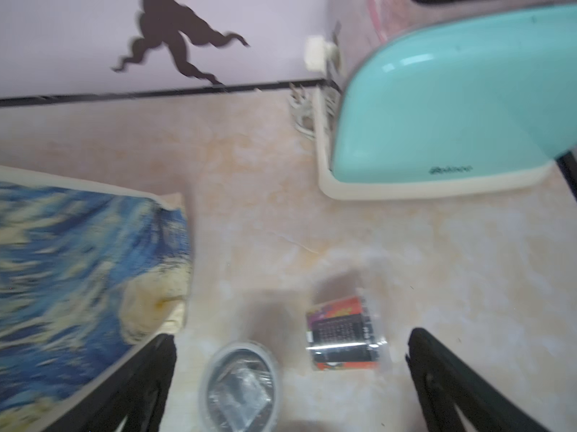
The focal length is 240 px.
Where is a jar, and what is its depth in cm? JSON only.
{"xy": [241, 395], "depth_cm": 20.0}
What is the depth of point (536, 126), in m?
0.226
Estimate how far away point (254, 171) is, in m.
0.363
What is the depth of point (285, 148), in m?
0.377
